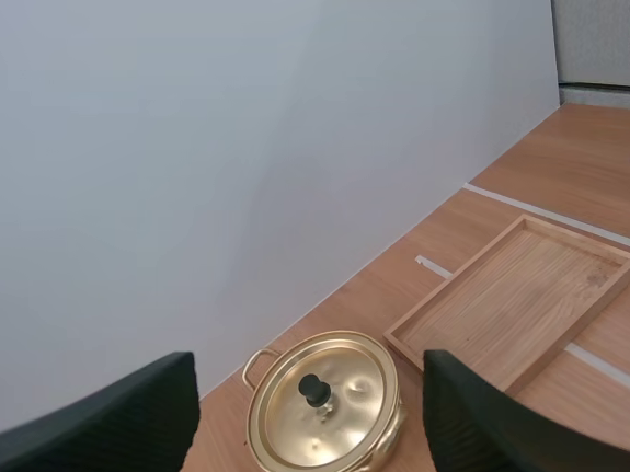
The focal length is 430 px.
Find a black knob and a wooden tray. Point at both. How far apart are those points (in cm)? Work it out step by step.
Black knob: pixel (317, 391), depth ≈ 42.5 cm
Wooden tray: pixel (528, 292), depth ≈ 51.6 cm
Offset in the image plane ≈ 26.4 cm
Depth offset = 51.6 - 42.5 = 9.1 cm
Total distance = √(offset in the image plane² + depth offset²) = √(26.4² + 9.1²) = 27.9 cm
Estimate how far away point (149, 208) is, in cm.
47.1
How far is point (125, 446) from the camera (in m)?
0.081
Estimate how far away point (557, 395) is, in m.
0.425
